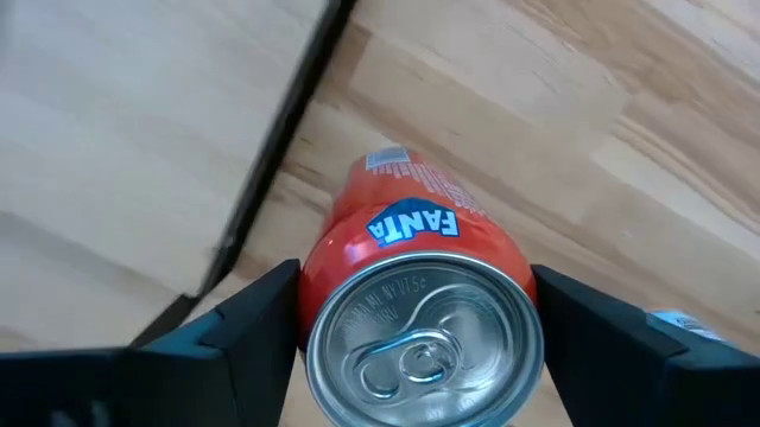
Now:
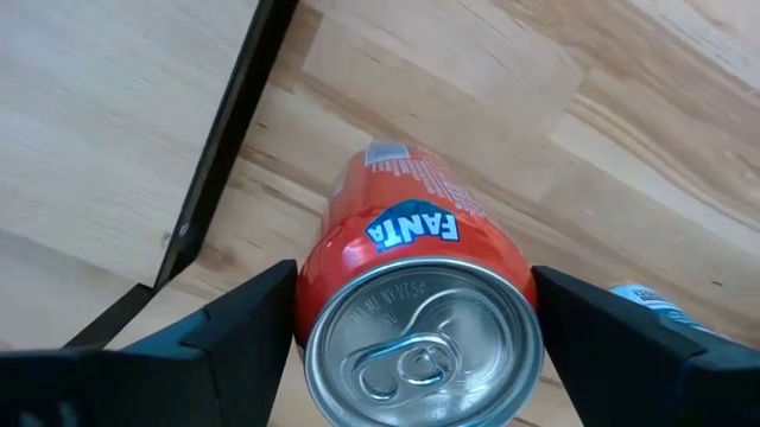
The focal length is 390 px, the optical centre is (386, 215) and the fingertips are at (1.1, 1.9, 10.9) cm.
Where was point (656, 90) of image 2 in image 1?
[704, 114]
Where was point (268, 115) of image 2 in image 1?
[314, 131]
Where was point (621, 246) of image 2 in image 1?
[661, 270]
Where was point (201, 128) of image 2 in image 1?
[250, 143]
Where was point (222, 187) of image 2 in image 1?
[262, 200]
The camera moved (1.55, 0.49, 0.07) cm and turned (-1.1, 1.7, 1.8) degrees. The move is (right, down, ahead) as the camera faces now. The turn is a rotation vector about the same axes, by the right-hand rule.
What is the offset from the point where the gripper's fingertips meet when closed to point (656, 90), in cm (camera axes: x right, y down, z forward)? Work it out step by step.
Same point in image 1: (704, 114)
Lens distortion: small
With the camera's turn undone = (704, 114) rotated by (1.1, -1.7, -1.8) degrees = (683, 99)
Disparity in x = 683 - 656 = 27 px
Pixels from centre = 683 - 386 = 297 px
Depth = (focal length * move right - pixels from centre * move ahead) / disparity = (390 * 1.55 - 297 * 0.07) / 27 = (604.5 - 20.79) / 27 = 583.71 / 27 = 21.6 cm
Right of the camera: about 15.1 cm
Down from the camera: about -7.0 cm
Offset = (right, down, depth) - fingertips = (15.1, -7.0, 21.6) - (1.1, 1.9, 10.9) = (14.0, -8.9, 10.7) cm
Between the fingers? no
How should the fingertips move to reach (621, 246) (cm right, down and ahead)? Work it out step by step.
Same point in image 1: (661, 270)
Lens distortion: small
With the camera's turn undone = (661, 270) rotated by (1.1, -1.7, -1.8) degrees = (645, 253)
Disparity in x = 645 - 621 = 24 px
Pixels from centre = 645 - 386 = 259 px
Depth = (focal length * move right - pixels from centre * move ahead) / disparity = (390 * 1.55 - 259 * 0.07) / 24 = (604.5 - 18.13) / 24 = 586.37 / 24 = 24.4 cm
Right of the camera: about 14.9 cm
Down from the camera: about 2.0 cm
Offset = (right, down, depth) - fingertips = (14.9, 2.0, 24.4) - (1.1, 1.9, 10.9) = (13.8, 0.1, 13.5) cm
Between the fingers? no
